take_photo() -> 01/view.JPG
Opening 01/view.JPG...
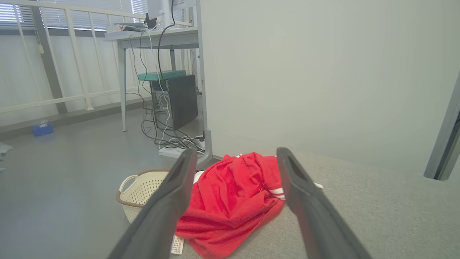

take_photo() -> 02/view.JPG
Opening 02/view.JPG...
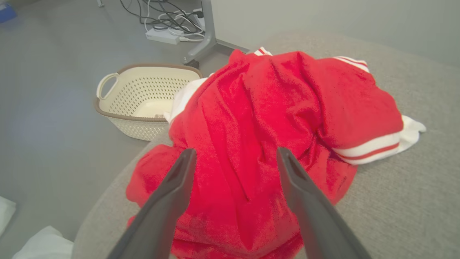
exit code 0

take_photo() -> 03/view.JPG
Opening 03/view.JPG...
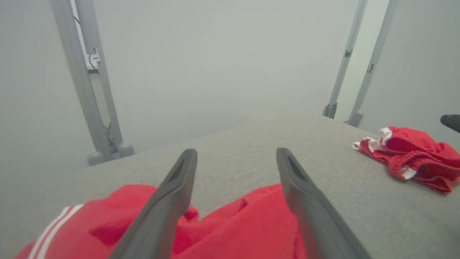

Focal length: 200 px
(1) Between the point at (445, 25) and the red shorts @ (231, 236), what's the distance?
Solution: roughly 103 centimeters
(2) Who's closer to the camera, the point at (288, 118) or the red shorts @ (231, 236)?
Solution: That would be the red shorts @ (231, 236).
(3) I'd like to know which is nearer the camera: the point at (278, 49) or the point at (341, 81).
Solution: The closer one is the point at (278, 49).
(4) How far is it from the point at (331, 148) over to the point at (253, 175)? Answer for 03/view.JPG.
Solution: Just about 18 centimeters.
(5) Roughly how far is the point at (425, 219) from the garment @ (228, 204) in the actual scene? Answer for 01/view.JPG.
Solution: Roughly 31 centimeters in a straight line.
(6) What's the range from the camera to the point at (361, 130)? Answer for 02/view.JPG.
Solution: About 15 centimeters from the camera.
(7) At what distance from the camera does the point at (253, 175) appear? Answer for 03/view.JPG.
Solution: Maybe 29 centimeters.
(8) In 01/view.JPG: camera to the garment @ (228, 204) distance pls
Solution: Estimated at 32 centimeters.
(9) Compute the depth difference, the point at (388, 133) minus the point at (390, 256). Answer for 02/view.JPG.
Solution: It's 3 centimeters deeper.
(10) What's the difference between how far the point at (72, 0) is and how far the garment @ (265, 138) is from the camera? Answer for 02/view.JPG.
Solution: About 133 centimeters further away.
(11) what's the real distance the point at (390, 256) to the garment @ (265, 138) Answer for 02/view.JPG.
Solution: About 12 centimeters apart.
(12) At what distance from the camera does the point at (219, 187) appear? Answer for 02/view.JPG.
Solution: It's 15 centimeters away.
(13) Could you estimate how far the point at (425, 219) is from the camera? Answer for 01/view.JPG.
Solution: That's 28 centimeters.
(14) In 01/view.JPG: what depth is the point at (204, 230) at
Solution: Depth: 28 centimeters.
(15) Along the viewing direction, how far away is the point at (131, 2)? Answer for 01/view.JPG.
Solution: Depth: 215 centimeters.
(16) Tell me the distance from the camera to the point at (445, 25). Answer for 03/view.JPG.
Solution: About 65 centimeters from the camera.
